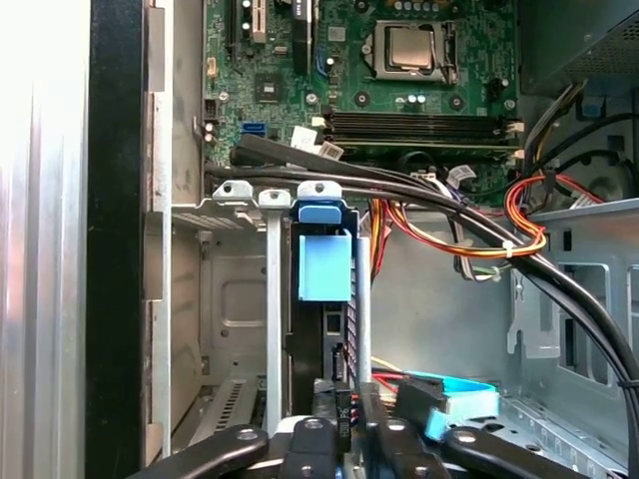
- The silver drive cage at <215, 300> or the blue-bracketed disk at <324, 267>, which one's closer?
- The blue-bracketed disk.
- How far back from the lens is the spot at <198, 63>? (Unit: centimeters)
- Approx. 28.3 centimeters.
- How do the spot at <530, 338> and the spot at <398, 414> compare, which is closer to the camera?
- The spot at <398, 414>.
